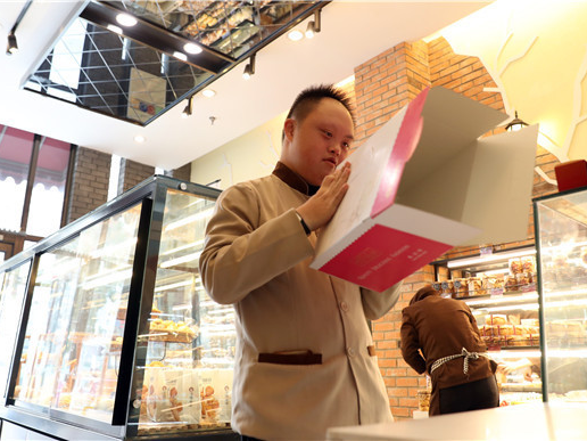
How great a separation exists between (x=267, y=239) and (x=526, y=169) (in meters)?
0.51

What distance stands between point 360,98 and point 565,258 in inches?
175

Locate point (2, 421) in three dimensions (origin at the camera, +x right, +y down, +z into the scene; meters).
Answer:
(-2.06, 1.42, 3.53)

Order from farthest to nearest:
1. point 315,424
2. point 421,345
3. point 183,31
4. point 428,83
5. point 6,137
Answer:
point 6,137 → point 428,83 → point 183,31 → point 421,345 → point 315,424

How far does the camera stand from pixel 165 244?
8.06 feet

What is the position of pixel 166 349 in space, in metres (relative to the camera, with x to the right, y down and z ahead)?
(-0.62, 0.63, 2.43)

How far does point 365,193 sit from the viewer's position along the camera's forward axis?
0.85 m

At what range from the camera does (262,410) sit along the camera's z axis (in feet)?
3.46

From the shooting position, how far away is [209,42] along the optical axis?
4478 mm

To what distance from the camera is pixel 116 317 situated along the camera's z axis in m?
2.50

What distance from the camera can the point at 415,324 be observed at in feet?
11.0

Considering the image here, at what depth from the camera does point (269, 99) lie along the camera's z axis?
6471 mm

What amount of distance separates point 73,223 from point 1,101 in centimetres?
456

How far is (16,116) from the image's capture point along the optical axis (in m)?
7.12

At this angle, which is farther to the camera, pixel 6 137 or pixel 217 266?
pixel 6 137

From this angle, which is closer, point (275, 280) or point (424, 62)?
point (275, 280)

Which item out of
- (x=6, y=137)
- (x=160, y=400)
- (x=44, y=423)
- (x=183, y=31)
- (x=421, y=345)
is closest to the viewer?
(x=160, y=400)

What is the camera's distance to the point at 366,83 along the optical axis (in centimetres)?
552

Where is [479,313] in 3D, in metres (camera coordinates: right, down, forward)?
(1.72, 0.86, 4.55)

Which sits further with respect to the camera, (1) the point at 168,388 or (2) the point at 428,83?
(2) the point at 428,83

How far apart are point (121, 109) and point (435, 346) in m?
4.45

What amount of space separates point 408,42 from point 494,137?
473cm

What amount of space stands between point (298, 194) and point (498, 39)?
437 cm
